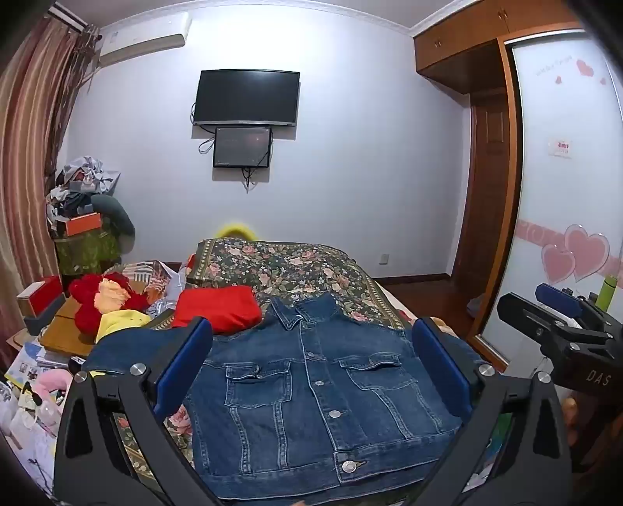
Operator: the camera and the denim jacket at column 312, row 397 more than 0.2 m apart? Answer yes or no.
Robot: Yes.
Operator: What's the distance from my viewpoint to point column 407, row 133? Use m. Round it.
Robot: Roughly 1.7 m.
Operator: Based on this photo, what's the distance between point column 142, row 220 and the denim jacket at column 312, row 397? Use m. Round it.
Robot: Roughly 1.8 m.
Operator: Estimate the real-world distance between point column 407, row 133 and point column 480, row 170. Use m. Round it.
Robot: Roughly 0.8 m.
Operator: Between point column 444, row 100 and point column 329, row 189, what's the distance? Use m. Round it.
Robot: Roughly 1.5 m.
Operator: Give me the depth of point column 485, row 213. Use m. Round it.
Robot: Roughly 1.7 m.
